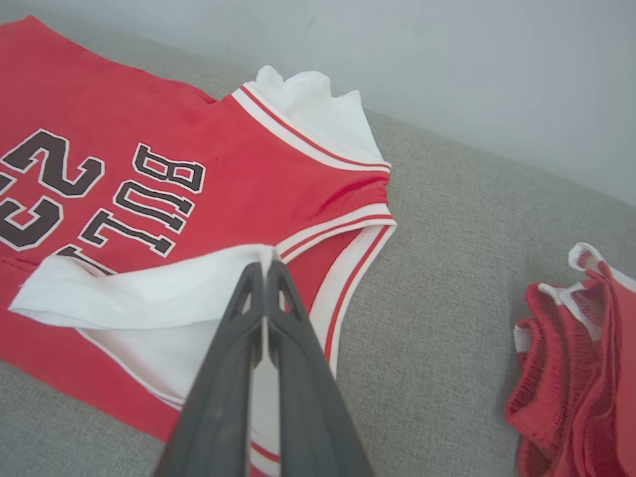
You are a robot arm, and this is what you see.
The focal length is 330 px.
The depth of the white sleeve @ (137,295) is 0.141 m.
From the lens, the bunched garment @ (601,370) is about 0.171 m away.
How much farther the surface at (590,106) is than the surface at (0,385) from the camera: 0.258 m.
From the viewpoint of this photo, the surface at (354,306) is 0.217 m away.
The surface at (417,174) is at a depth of 0.300 m.
